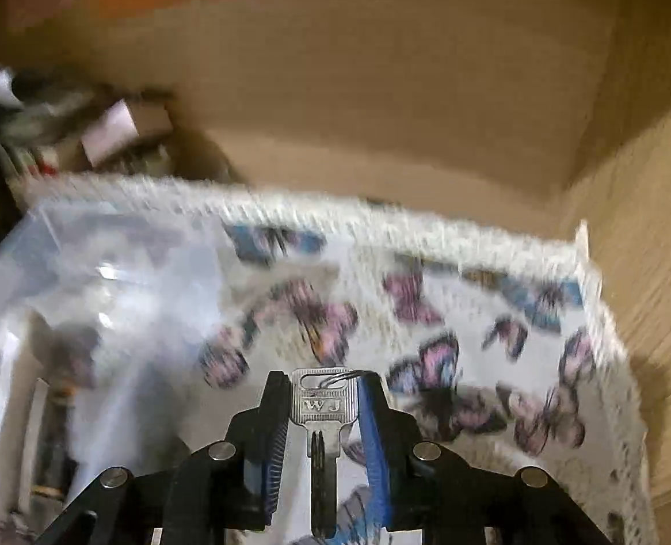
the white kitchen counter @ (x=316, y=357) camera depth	Can't see any white kitchen counter
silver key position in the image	(x=321, y=435)
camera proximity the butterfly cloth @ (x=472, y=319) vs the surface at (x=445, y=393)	The surface at (x=445, y=393)
